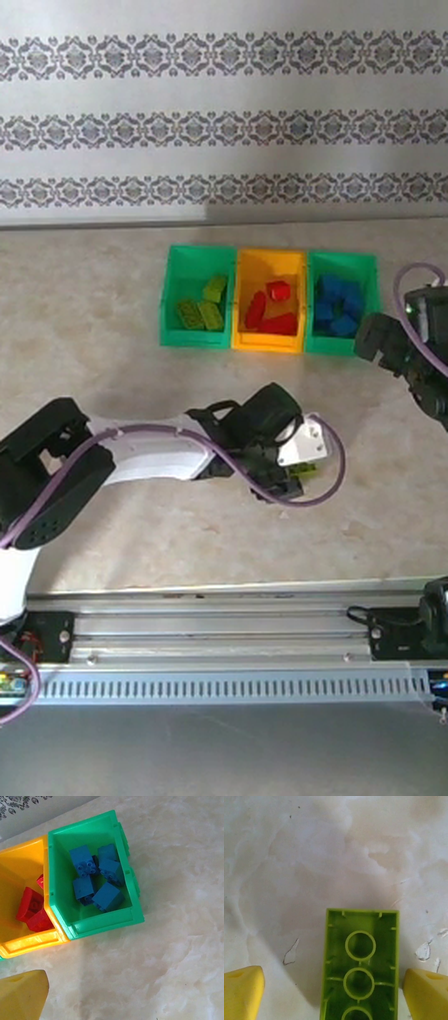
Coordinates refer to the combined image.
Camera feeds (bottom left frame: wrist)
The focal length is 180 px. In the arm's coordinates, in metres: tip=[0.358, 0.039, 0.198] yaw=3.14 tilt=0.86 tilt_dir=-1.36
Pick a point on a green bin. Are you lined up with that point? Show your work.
Green bin: pixel (105, 924)
Where the gripper would land if it went straight down: (169, 982)
Offset right in the image ≈ -0.086 m
Offset up in the image ≈ 0.082 m
Image right, in the arm's axes = (cos(yaw), sin(yaw)) = (cos(3.14), sin(3.14)) = (-1.000, 0.002)
Image up, in the arm's axes = (-sin(yaw), cos(yaw)) = (-0.002, -1.000)
Move = offset right * image right + offset up * image up = -0.086 * (-1.000, 0.002) + 0.082 * (-0.002, -1.000) = (0.086, -0.082) m
Goal = tip + move = (0.358, 0.039) + (0.086, -0.082) = (0.444, -0.043) m
Length of the move = sqrt(0.086^2 + (-0.082)^2) = 0.119 m
Lined up (within 0.02 m)? 0.119 >= 0.02, so no
